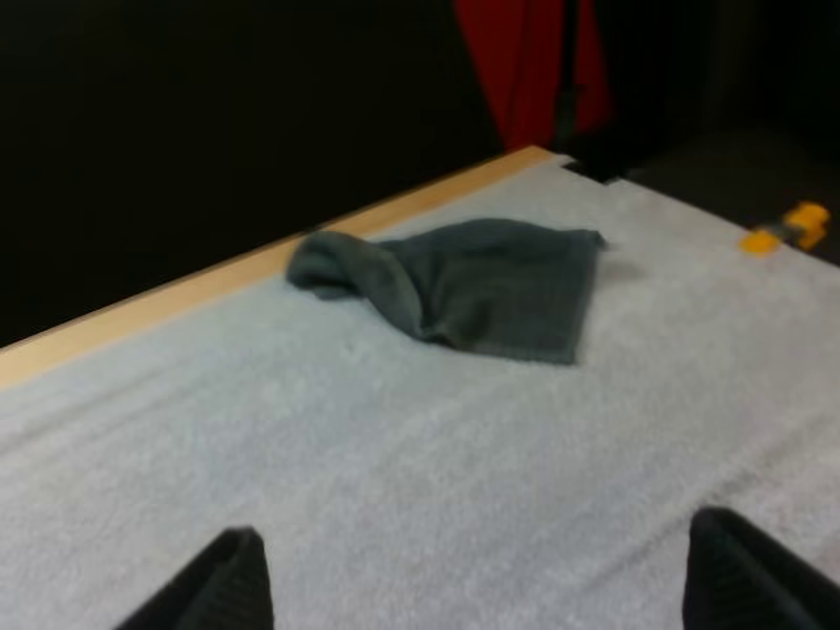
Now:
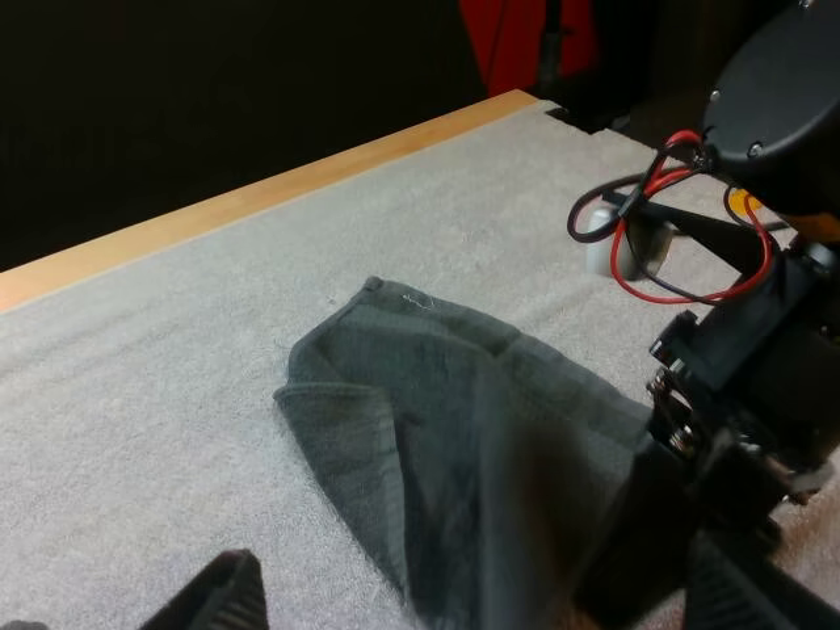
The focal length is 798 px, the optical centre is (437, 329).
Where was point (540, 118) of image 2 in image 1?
[555, 172]
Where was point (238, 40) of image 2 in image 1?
[264, 110]
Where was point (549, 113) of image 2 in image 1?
[565, 167]
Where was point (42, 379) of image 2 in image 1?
[77, 436]
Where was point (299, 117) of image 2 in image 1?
[324, 180]
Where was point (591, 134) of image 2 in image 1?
[606, 185]
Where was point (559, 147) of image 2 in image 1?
[575, 198]
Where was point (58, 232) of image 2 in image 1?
[94, 298]
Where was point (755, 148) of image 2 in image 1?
moved
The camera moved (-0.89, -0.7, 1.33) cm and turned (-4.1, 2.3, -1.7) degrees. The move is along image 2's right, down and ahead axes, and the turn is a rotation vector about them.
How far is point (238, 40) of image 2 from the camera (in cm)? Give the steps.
In image 1: (264, 110)
Lens distortion: small
Corrected for the turn = (264, 110) rotated by (4.1, -2.3, 1.7) degrees = (233, 39)
Disparity in x = 233 - 238 = -5 px, too small to triangulate
Depth by eye: about 99.7 cm
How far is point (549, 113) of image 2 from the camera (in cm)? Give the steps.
In image 1: (565, 167)
Lens distortion: small
Corrected for the turn = (565, 167) rotated by (4.1, -2.3, 1.7) degrees = (540, 111)
Disparity in x = 540 - 549 = -9 px, too small to triangulate
Depth by eye: about 89.0 cm
